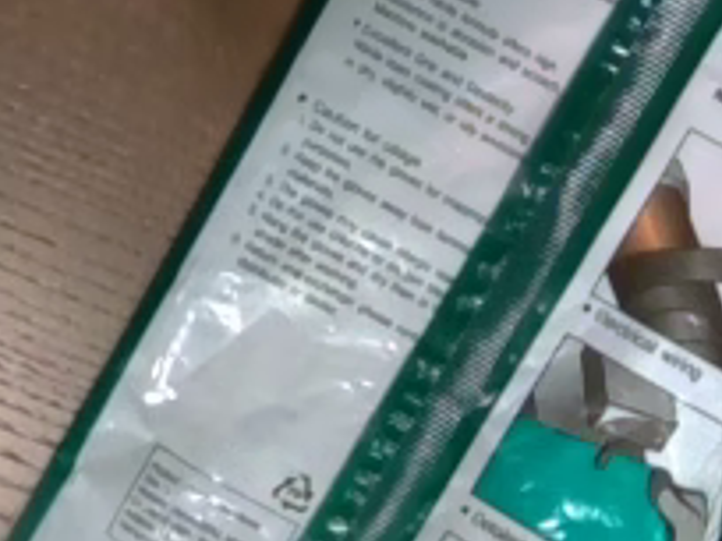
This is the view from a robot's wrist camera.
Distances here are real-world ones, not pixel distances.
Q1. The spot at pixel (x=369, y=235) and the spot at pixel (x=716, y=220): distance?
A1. Around 6.9 centimetres, point to point.

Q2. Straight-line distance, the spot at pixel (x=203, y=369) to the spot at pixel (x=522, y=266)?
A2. About 6.8 centimetres, straight-line.

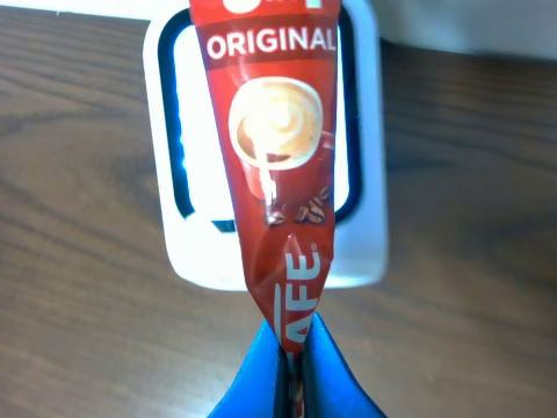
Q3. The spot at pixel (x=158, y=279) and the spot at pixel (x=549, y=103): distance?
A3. Around 24.2 centimetres, point to point.

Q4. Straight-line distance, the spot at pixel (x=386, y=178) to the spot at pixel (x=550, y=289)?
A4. About 10.0 centimetres, straight-line.

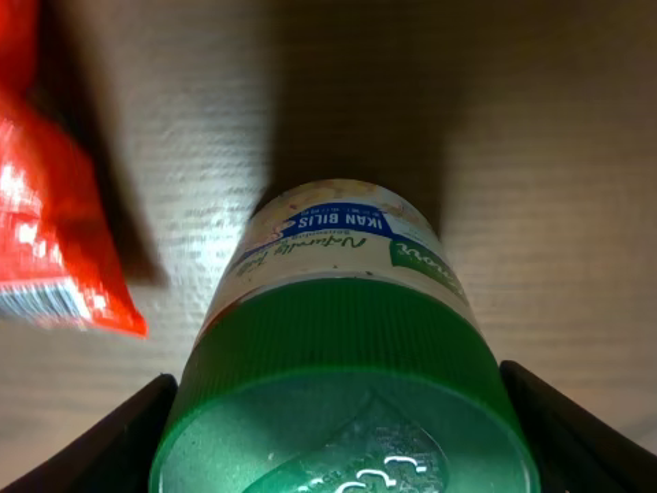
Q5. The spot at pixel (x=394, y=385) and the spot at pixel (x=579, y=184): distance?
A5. Around 10.8 centimetres, point to point.

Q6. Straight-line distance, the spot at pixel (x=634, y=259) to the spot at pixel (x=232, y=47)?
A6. About 14.6 centimetres, straight-line.

